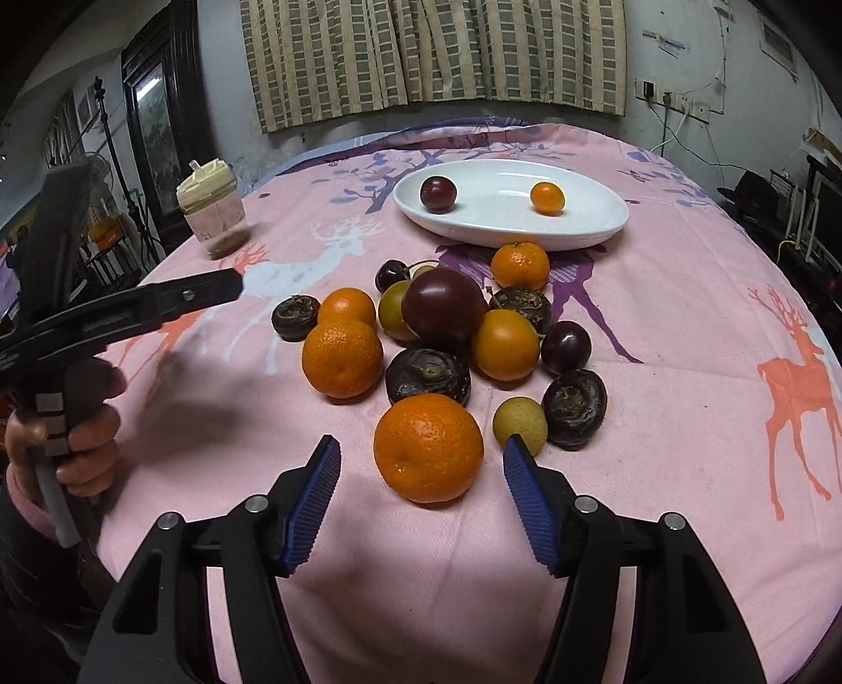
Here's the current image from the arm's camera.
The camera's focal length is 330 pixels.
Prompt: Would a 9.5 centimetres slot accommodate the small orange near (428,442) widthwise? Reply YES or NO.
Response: YES

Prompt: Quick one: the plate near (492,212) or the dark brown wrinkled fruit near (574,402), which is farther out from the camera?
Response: The farther one is the plate.

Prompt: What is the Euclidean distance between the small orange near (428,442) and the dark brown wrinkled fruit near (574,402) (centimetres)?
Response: I get 7.3 centimetres.

